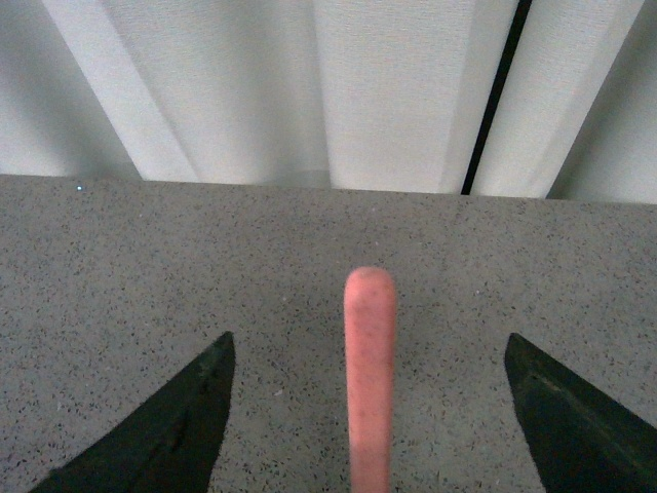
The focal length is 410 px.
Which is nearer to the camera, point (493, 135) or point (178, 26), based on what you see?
point (178, 26)

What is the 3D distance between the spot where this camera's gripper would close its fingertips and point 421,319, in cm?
18.8

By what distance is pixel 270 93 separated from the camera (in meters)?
0.316

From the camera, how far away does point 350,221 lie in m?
0.333

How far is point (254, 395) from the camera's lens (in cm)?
25.4

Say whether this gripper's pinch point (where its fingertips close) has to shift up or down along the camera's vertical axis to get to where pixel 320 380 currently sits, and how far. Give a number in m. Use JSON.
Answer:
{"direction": "down", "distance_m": 0.059}

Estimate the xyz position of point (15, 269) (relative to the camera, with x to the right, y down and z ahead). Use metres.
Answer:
(-0.251, 0.014, 0.324)

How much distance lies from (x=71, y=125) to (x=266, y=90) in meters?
0.203

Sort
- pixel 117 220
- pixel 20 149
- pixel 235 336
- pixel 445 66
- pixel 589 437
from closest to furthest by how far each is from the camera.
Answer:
pixel 589 437, pixel 445 66, pixel 235 336, pixel 117 220, pixel 20 149

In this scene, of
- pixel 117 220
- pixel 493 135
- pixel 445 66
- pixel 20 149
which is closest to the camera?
pixel 445 66

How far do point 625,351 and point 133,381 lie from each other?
1.038ft

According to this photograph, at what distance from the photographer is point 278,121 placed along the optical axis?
34.0 centimetres

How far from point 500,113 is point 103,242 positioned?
327mm

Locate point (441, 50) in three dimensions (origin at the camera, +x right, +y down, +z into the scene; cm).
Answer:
(6.7, -11.9, 24.1)

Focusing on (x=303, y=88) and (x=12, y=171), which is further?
(x=12, y=171)

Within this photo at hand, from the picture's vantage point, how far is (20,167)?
1.303ft

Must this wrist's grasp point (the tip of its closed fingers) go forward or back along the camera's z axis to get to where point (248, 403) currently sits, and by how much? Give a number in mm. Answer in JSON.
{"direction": "forward", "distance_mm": 151}

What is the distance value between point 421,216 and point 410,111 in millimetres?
87

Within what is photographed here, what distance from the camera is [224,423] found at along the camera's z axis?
91 millimetres

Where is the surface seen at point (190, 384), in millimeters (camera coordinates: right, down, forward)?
(-27, 25, 78)

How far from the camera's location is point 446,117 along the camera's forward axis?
0.281m

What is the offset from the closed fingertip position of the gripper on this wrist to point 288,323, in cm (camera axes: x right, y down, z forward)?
(-3.6, 2.7, 18.2)

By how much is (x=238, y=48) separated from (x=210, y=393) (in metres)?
0.262

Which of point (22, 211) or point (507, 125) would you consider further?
point (22, 211)

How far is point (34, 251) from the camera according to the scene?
1.098 feet

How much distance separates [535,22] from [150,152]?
0.307m

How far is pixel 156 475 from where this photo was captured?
0.206 feet
